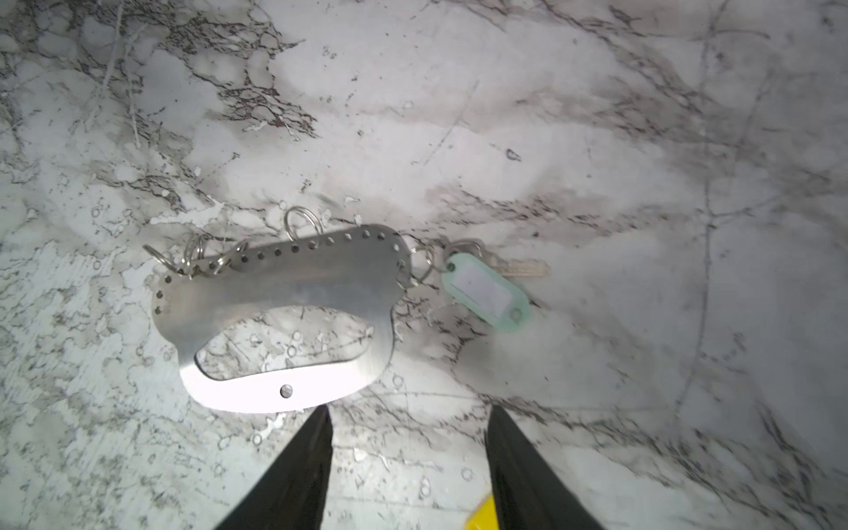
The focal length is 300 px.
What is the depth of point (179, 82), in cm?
18.6
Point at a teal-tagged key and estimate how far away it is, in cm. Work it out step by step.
Position in the image: (481, 289)
Edges: (446, 263), (525, 321)
Size in the image = sqrt((525 - 446)^2 + (321 - 263)^2) = 98 px
Physical size ≈ 4.9 cm
Depth = focal length * physical size / size in the image = 300 * 4.9 / 98 = 15.0 cm
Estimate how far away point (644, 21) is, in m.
0.16
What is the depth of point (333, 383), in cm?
15.8
